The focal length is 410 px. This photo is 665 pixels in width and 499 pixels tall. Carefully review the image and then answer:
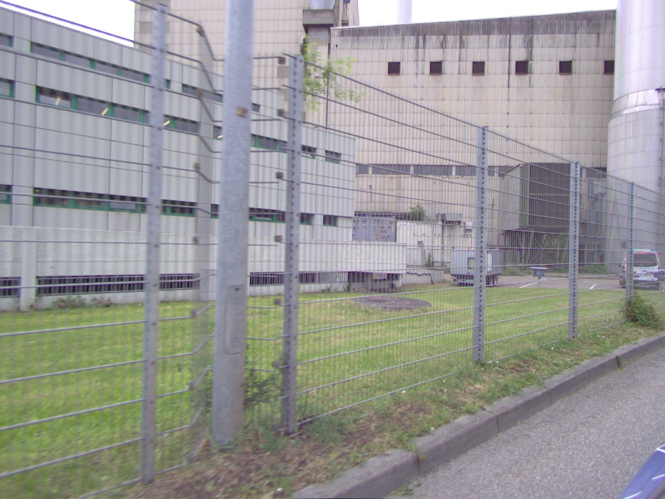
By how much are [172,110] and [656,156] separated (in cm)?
4888

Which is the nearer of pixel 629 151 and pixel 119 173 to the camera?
pixel 119 173

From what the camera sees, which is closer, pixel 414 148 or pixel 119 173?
pixel 414 148

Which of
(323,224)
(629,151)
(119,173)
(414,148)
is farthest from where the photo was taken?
(629,151)

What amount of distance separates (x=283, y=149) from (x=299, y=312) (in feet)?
27.3

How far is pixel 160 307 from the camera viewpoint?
13949 millimetres

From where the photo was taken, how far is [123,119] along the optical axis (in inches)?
83.3

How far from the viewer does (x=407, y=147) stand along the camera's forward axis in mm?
3504

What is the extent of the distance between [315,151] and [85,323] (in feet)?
32.1

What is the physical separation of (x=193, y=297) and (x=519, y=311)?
11.9 m

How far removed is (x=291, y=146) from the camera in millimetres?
2712

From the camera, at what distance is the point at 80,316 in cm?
1199

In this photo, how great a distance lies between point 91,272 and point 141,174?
672 cm

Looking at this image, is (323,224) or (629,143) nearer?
(323,224)

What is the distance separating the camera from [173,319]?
1036cm

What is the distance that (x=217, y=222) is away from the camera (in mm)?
22100

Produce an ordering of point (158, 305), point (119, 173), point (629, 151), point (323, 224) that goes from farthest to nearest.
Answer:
1. point (629, 151)
2. point (323, 224)
3. point (119, 173)
4. point (158, 305)

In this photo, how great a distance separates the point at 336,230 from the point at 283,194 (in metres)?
4.62

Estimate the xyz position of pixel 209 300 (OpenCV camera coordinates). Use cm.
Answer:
(-492, 197, 1663)

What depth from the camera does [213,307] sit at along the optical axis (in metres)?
13.4

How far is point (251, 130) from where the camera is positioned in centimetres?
270

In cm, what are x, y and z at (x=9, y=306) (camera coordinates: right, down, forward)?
(-997, 170, 1290)

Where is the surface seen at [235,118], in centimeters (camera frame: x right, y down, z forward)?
(-59, -77, 252)
